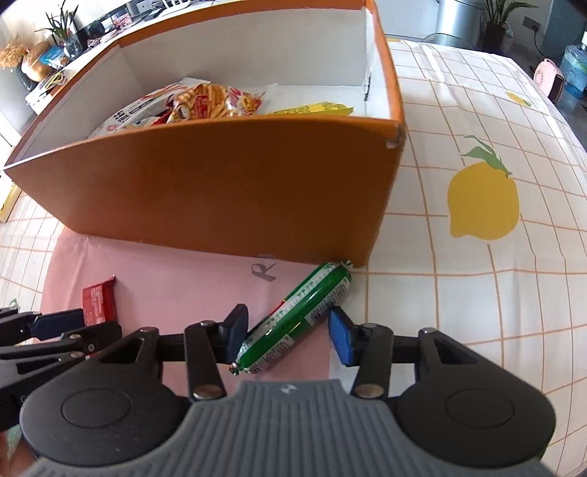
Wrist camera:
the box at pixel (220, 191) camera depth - 11.1 centimetres
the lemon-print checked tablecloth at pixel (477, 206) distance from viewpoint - 17.2 centimetres
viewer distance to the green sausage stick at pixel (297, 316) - 12.9 centimetres
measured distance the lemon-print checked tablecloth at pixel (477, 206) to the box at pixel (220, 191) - 18.1 centimetres
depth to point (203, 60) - 24.1 centimetres
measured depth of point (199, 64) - 24.6 centimetres
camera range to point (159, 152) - 9.2 centimetres
